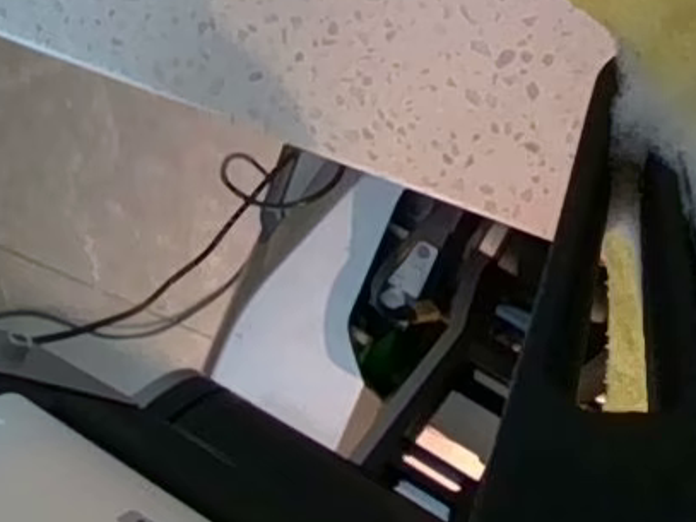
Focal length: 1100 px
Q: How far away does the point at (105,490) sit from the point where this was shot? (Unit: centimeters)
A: 43.5
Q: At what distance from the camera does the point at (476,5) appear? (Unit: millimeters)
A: 274
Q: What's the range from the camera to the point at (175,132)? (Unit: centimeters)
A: 152.1
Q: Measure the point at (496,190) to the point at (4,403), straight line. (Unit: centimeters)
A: 24.5
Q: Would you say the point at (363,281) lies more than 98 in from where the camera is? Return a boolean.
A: False
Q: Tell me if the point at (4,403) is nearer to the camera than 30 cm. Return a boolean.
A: False
